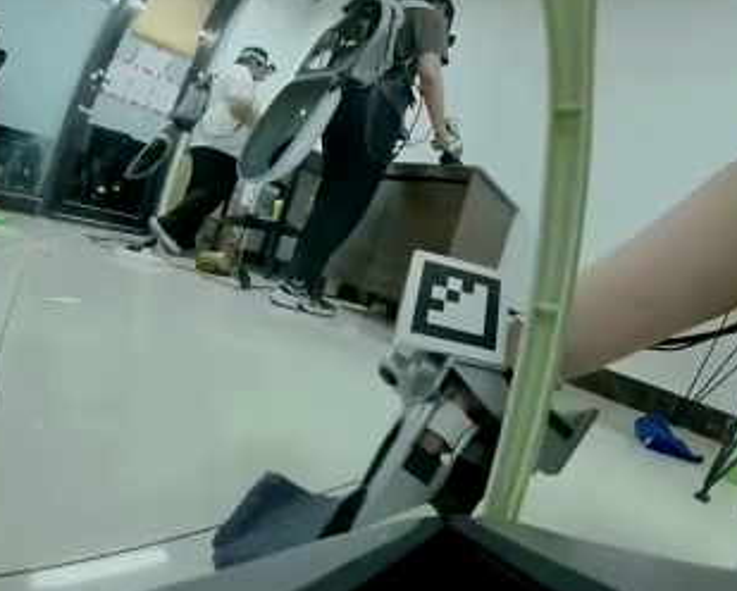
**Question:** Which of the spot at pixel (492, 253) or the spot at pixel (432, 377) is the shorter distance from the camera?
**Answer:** The spot at pixel (432, 377).

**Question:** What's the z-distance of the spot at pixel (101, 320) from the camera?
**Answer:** 59.9 centimeters.

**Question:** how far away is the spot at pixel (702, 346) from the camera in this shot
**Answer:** 103.7 centimeters.

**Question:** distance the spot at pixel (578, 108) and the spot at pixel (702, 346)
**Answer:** 156.4 centimeters.

